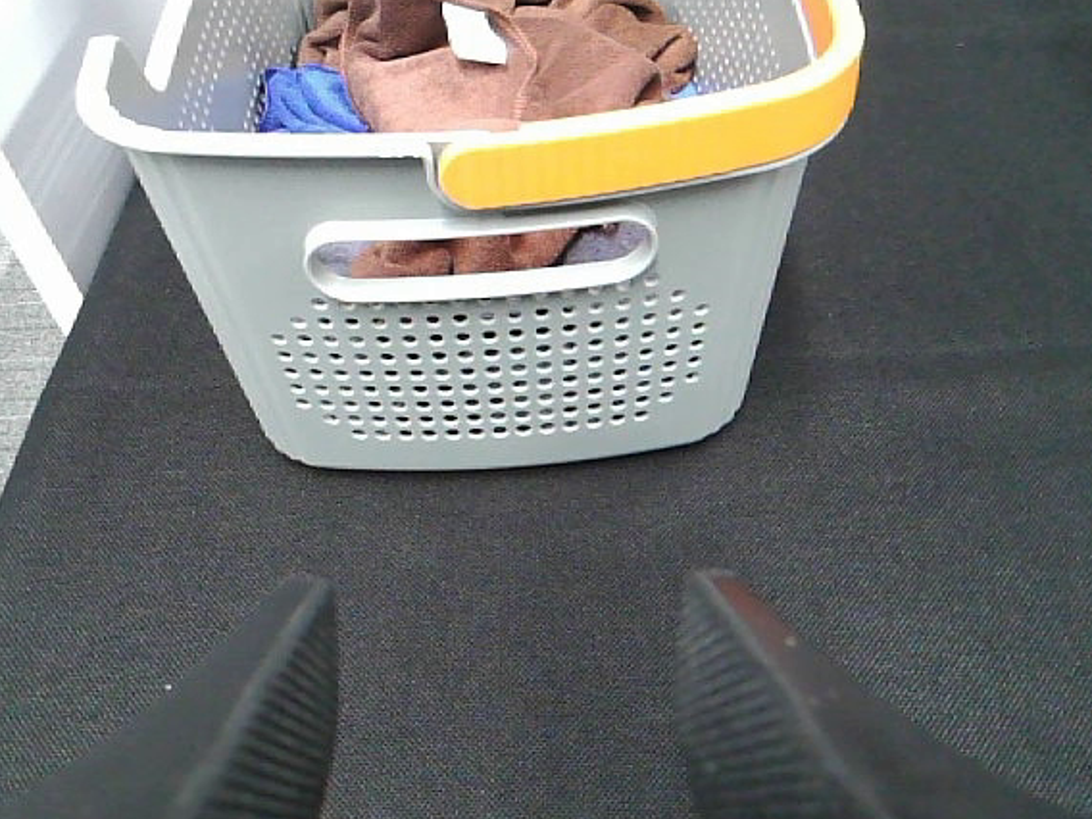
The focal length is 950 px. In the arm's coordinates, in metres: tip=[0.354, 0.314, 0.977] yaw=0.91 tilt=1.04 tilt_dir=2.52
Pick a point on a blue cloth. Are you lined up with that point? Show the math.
Blue cloth: at (298, 100)
Going straight down, the gripper lands: below the picture
Error right in the picture ≈ -0.114 m
Error up in the picture ≈ 0.383 m
Picture right, in the arm's axes = (cos(yaw), sin(yaw)) = (cos(0.91), sin(0.91)) = (0.614, 0.790)
Picture up, in the arm's axes = (-sin(yaw), cos(yaw)) = (-0.790, 0.614)
Move = error right × picture right + error up × picture up = -0.114 × (0.614, 0.790) + 0.383 × (-0.790, 0.614) = (-0.373, 0.145) m
New position = tip + move = (0.354, 0.314) + (-0.373, 0.145) = (-0.019, 0.459) m
Distance to move = √((-0.373)² + 0.145²) = 0.400 m
Lined up (within 0.02 m)? 0.400 ≥ 0.02, so no
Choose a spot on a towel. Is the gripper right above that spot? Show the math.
Towel: at (525, 41)
Going straight down, the gripper lands: below the picture
Error right in the picture ≈ 0.006 m
Error up in the picture ≈ 0.386 m
Picture right, in the arm's axes = (cos(yaw), sin(yaw)) = (cos(0.91), sin(0.91)) = (0.614, 0.790)
Picture up, in the arm's axes = (-sin(yaw), cos(yaw)) = (-0.790, 0.614)
Move = error right × picture right + error up × picture up = 0.006 × (0.614, 0.790) + 0.386 × (-0.790, 0.614) = (-0.301, 0.242) m
New position = tip + move = (0.354, 0.314) + (-0.301, 0.242) = (0.053, 0.556) m
Distance to move = √((-0.301)² + 0.242²) = 0.386 m
Lined up (within 0.02 m)? 0.386 ≥ 0.02, so no
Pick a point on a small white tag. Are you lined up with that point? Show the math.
Small white tag: at (477, 33)
Going straight down, the gripper lands: below the picture
Error right in the picture ≈ -0.017 m
Error up in the picture ≈ 0.379 m
Picture right, in the arm's axes = (cos(yaw), sin(yaw)) = (cos(0.91), sin(0.91)) = (0.614, 0.790)
Picture up, in the arm's axes = (-sin(yaw), cos(yaw)) = (-0.790, 0.614)
Move = error right × picture right + error up × picture up = -0.017 × (0.614, 0.790) + 0.379 × (-0.790, 0.614) = (-0.310, 0.219) m
New position = tip + move = (0.354, 0.314) + (-0.310, 0.219) = (0.044, 0.533) m
Distance to move = √((-0.310)² + 0.219²) = 0.380 m
Lined up (within 0.02 m)? 0.380 ≥ 0.02, so no
